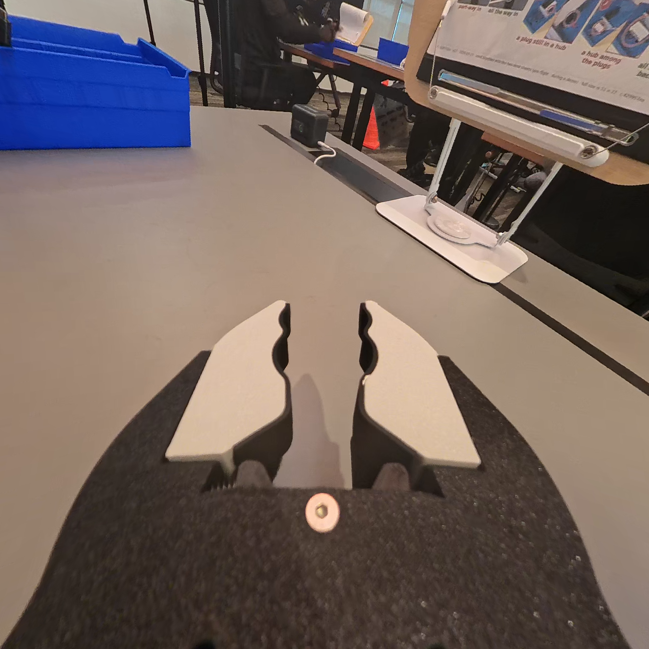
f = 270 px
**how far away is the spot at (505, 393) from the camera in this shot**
9.8 in

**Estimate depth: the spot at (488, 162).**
54.2 in

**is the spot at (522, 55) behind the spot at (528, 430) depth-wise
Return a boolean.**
true

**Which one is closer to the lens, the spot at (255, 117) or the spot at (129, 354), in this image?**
the spot at (129, 354)

